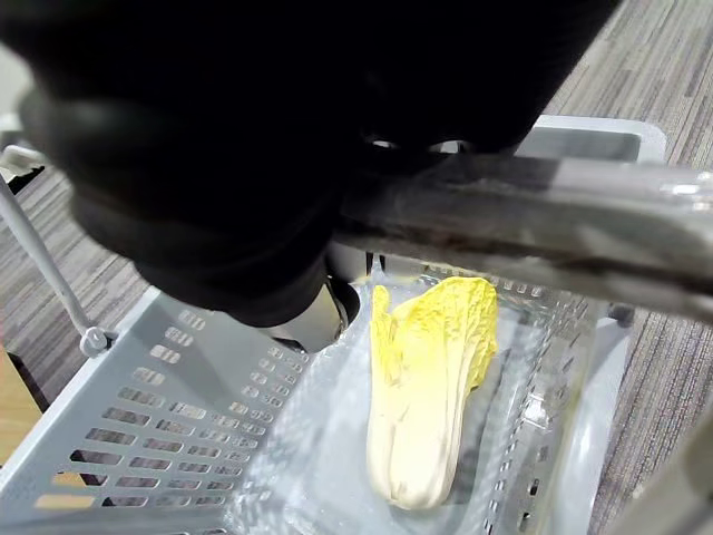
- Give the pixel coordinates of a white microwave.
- I don't see any white microwave in this image.
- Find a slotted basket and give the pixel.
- (x=145, y=445)
